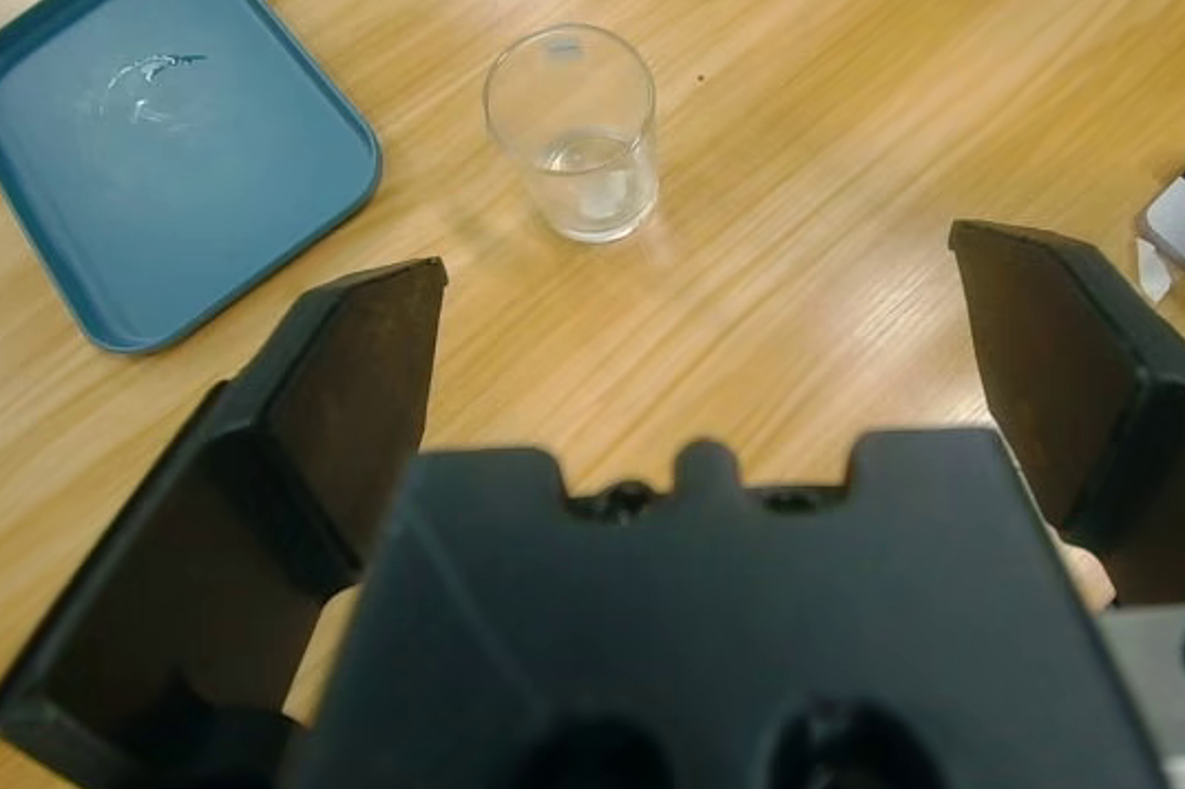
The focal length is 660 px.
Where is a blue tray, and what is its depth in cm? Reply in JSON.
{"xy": [171, 149], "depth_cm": 35.9}
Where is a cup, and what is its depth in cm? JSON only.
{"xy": [569, 93], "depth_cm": 33.4}
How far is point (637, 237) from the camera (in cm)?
34.7
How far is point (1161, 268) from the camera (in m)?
0.337
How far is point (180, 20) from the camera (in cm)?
38.1
